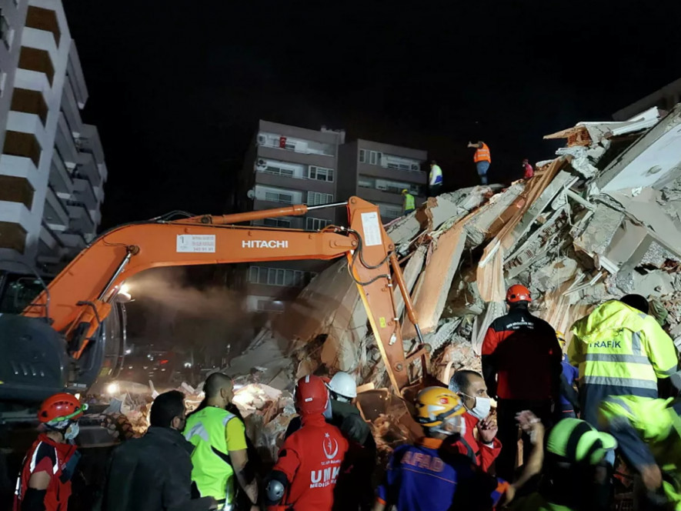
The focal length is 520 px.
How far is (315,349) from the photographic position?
35.7ft

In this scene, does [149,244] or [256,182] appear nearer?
[149,244]

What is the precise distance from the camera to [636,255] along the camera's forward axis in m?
9.16

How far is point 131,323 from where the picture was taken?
74.0ft

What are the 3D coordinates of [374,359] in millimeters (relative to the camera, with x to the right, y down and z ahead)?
(661, 2034, 10141)

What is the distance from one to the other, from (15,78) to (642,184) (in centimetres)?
2127

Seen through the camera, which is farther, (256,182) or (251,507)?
(256,182)

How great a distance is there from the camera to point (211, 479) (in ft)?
11.7

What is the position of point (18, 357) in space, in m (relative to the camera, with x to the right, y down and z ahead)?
(-3.27, 1.04, 5.28)

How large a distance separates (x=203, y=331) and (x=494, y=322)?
1499 cm

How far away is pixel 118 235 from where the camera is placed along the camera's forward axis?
614 centimetres

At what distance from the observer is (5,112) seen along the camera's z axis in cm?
1792

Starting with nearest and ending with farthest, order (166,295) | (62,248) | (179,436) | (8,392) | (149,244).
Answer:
(179,436) → (8,392) → (149,244) → (166,295) → (62,248)

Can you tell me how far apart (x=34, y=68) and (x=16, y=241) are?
7.19 m

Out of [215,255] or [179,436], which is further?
[215,255]

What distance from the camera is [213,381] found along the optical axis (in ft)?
12.8

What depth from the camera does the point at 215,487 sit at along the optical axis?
3584 millimetres

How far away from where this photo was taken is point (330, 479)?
10.1 ft

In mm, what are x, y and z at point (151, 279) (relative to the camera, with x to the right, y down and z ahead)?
(-6971, 896, 19219)

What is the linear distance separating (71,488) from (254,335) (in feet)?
37.0

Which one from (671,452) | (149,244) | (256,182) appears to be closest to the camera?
(671,452)

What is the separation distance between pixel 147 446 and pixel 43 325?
324 cm

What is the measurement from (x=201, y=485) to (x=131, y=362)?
14.0m
